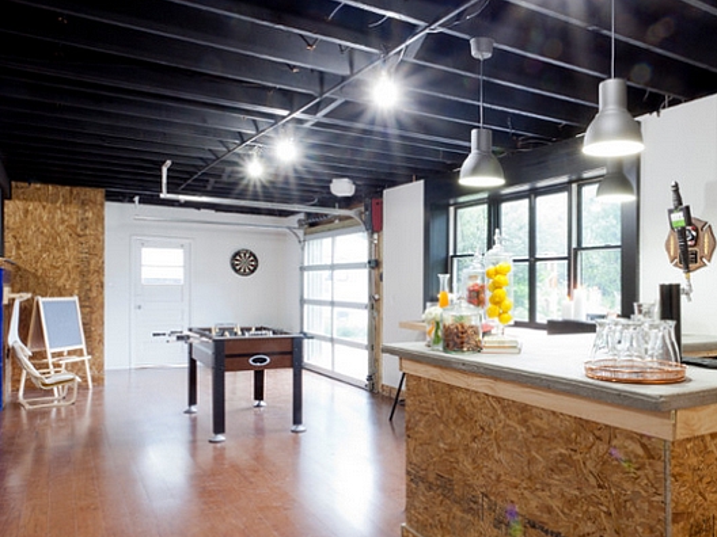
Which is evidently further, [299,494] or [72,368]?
[72,368]

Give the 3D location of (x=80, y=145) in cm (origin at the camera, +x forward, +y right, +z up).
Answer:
(638, -261, 115)

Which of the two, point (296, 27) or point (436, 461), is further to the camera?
point (296, 27)

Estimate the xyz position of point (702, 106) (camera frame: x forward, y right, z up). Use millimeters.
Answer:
(3728, 2166, 1022)

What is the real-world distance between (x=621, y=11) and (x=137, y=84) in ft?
9.63

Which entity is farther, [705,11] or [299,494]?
[299,494]

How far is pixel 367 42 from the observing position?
3.45 meters

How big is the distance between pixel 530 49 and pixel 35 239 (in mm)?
7524

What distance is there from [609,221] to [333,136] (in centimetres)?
254

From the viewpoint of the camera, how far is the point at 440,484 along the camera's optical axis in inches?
105

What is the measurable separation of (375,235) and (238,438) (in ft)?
11.7

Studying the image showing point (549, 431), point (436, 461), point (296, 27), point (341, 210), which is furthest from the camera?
point (341, 210)

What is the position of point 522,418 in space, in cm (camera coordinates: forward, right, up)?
(217, 60, -55)

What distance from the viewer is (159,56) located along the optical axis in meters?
3.78

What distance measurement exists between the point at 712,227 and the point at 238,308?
28.3 ft

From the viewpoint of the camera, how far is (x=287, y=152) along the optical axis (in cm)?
572

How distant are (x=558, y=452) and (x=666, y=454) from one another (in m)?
0.46

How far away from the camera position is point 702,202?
12.2ft

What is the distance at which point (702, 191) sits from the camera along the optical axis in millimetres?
3718

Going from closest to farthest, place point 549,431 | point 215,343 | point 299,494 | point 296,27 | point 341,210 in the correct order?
point 549,431, point 296,27, point 299,494, point 215,343, point 341,210

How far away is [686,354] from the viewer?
324 centimetres

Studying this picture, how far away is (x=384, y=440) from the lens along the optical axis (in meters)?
5.24

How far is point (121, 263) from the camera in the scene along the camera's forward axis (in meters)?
10.3
